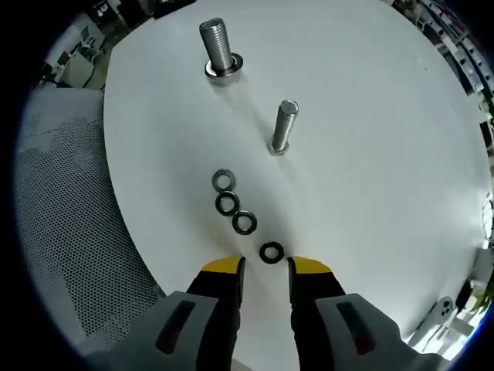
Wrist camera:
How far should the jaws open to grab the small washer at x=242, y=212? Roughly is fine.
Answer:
about 2 cm
